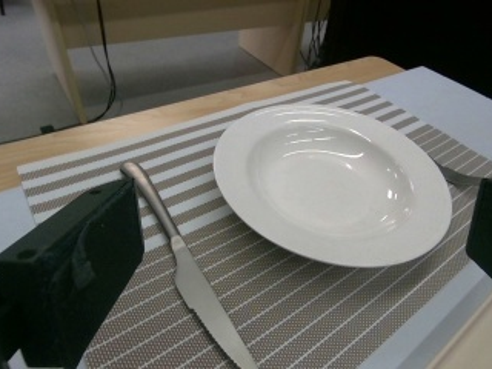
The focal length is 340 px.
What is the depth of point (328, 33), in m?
1.546
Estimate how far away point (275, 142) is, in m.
0.345
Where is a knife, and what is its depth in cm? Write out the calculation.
Pixel: (186, 277)
Endpoints: (174, 275), (195, 263)
Span in the image = sqrt((195 - 174)^2 + (275 - 263)^2) = 24 px
Actual span: about 1.7 cm
Distance = focal length * actual span / span in the image = 340 * 1.7 / 24 = 24.1 cm
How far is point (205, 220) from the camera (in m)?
0.285
